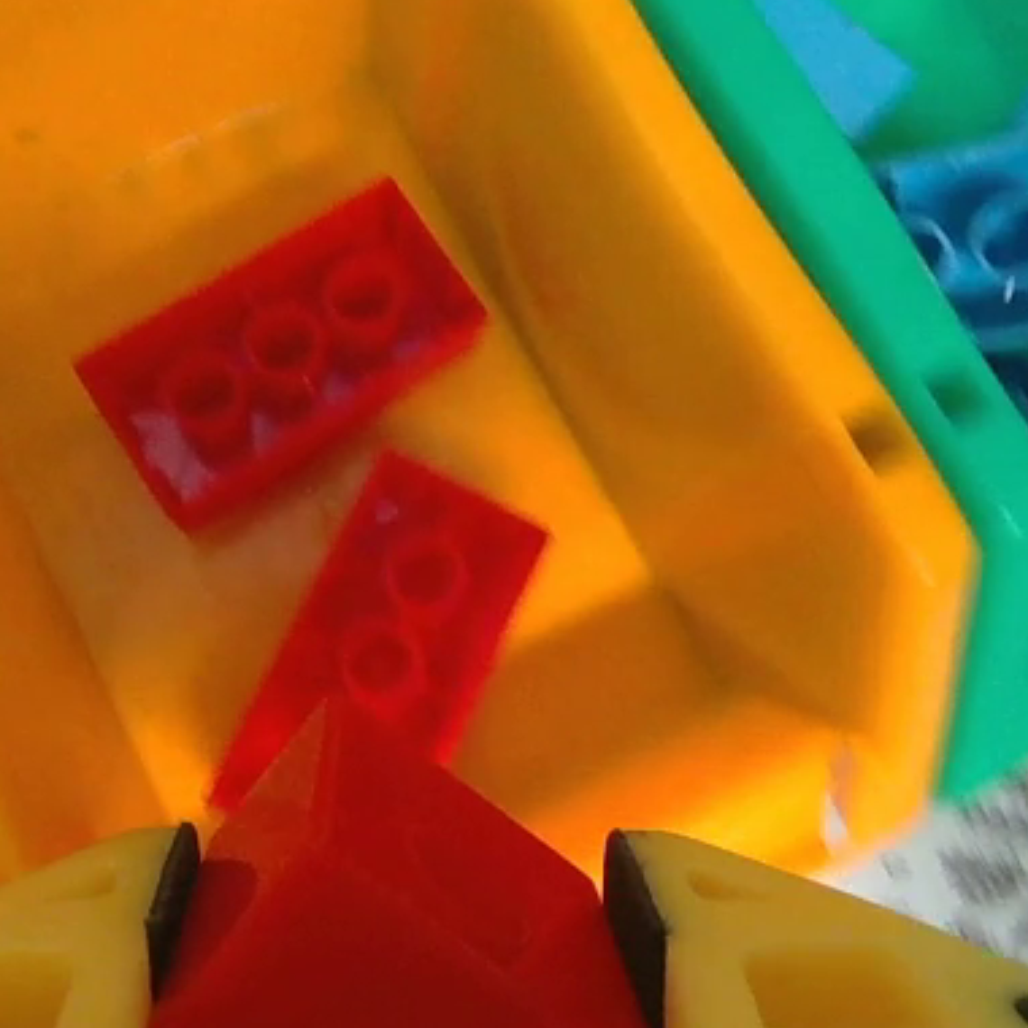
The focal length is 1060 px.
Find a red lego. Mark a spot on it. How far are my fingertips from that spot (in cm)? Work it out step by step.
Where the fingertips would meet: pixel (405, 890), depth ≈ 9.4 cm
Red lego: pixel (417, 975), depth ≈ 7.0 cm
Forward = object depth - fingertip depth = 7.0 - 9.4 = -2.4 cm
Right of the fingertips ≈ 0.0 cm
Down from the fingertips ≈ -0.3 cm
Distance = √(forward² + right² + down²) = √((-2.4)² + 0.0² + (-0.3)²) = 2.4 cm
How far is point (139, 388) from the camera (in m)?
0.178
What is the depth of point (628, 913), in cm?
8.3
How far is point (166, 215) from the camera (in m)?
0.203
